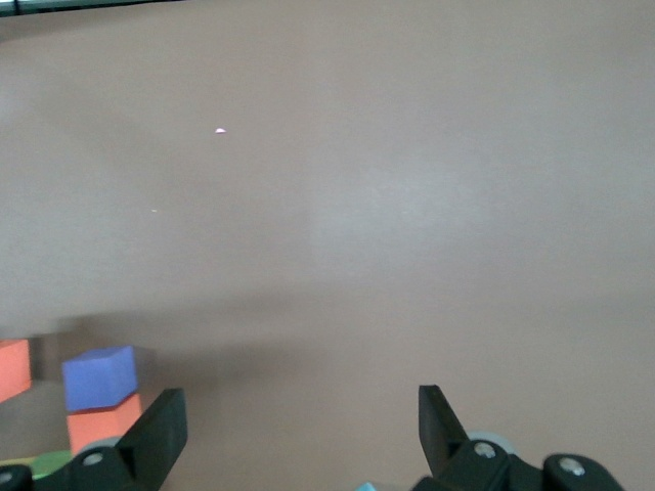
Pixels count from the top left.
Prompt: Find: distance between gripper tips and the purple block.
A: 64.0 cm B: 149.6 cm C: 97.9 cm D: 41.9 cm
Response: D: 41.9 cm

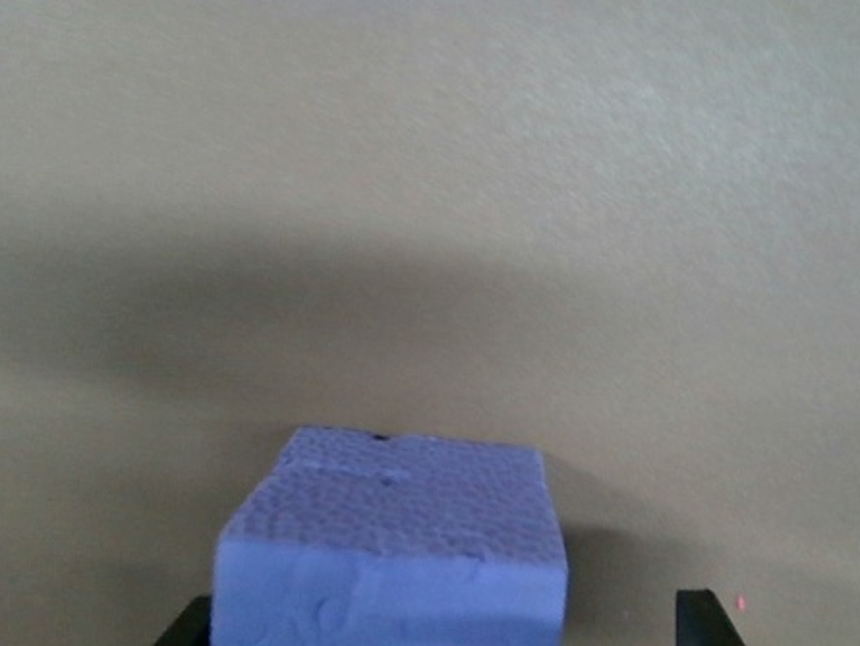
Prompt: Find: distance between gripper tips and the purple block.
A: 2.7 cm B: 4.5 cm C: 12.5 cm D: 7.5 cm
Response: B: 4.5 cm

